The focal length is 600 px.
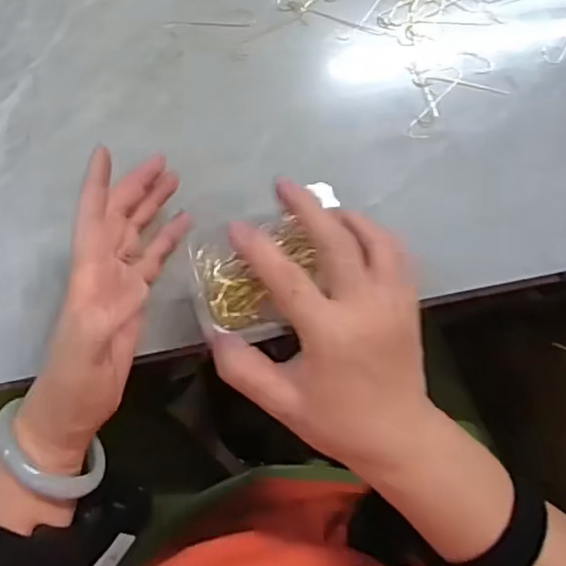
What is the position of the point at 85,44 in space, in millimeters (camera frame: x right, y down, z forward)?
(-143, -173, 398)

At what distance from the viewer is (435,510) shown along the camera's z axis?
34.6cm

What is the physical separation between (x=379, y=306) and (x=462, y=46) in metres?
0.225

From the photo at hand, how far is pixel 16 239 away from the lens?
374 millimetres

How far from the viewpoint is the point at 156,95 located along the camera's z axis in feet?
1.312

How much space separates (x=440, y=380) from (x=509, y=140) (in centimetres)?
28.1

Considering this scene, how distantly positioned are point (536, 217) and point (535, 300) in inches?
4.44

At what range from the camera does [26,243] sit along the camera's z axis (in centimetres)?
37.3

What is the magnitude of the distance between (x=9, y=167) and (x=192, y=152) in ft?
0.411

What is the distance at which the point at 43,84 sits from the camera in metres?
0.391

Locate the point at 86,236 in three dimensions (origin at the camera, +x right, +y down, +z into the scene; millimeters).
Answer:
(-107, -26, 312)

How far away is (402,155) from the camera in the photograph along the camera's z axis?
416 millimetres

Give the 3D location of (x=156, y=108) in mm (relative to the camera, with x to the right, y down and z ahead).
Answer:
(-89, -123, 399)

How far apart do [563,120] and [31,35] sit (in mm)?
381

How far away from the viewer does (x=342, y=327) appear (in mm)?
309

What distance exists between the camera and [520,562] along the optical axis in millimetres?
353

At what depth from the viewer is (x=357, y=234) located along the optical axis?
32.7 cm
